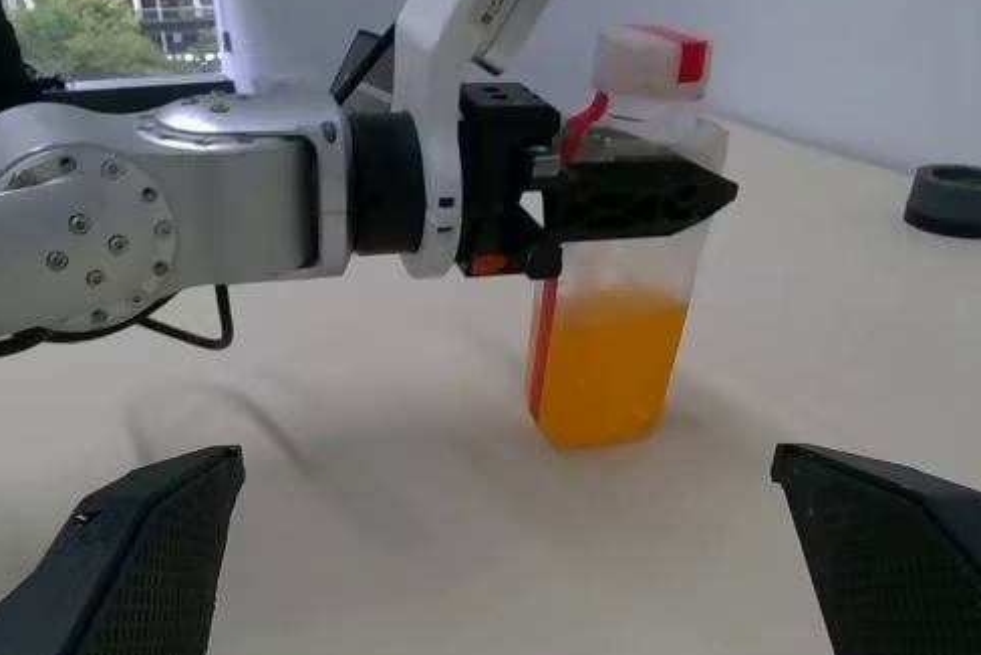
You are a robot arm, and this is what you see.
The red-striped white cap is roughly three centimetres across.
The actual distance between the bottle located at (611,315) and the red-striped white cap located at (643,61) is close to ten centimetres.
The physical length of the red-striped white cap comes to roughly four centimetres.
